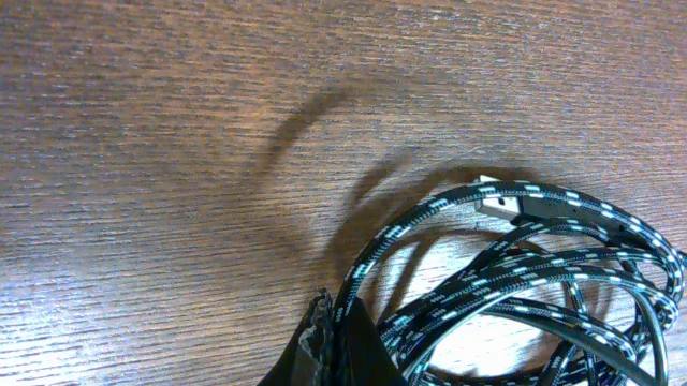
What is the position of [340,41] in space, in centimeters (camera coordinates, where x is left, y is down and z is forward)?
(0.1, -4.1, 9.3)

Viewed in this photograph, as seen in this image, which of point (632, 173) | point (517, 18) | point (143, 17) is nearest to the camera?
point (143, 17)

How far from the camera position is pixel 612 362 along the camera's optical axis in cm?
11.4

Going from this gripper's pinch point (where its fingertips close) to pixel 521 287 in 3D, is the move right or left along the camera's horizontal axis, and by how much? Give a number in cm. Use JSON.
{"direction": "right", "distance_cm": 5.4}

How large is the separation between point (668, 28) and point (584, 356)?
12.4 centimetres

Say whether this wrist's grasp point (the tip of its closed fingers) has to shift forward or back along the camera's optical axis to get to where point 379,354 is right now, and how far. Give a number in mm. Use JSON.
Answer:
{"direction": "back", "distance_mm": 31}

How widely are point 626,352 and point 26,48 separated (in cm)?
19.9

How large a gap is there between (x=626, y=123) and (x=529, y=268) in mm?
69

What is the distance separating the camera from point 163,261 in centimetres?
9.7

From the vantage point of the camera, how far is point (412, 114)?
10.4 cm

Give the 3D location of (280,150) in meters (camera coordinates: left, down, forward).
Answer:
(0.018, -0.012, 0.097)

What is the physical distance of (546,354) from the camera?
0.478 feet

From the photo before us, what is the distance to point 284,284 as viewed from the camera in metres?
0.108

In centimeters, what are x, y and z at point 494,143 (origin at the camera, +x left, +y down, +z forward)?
(-4.9, -1.6, 11.3)

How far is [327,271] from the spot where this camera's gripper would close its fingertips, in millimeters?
18

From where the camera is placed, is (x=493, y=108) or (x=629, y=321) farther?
(x=629, y=321)

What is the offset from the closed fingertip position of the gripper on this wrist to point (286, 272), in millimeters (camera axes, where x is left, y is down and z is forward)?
(17, -9, 12)

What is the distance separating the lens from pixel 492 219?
0.394 ft

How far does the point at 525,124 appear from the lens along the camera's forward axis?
114 mm

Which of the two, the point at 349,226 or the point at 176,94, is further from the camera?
the point at 349,226

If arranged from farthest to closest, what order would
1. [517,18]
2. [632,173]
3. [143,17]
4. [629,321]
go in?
1. [629,321]
2. [632,173]
3. [517,18]
4. [143,17]

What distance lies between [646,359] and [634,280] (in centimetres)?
6.9

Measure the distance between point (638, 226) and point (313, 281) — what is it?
0.106m

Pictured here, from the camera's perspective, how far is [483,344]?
13.5 centimetres

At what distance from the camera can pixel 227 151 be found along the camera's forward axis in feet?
0.306

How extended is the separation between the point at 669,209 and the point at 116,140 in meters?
0.200

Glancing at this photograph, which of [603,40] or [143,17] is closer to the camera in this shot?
[143,17]
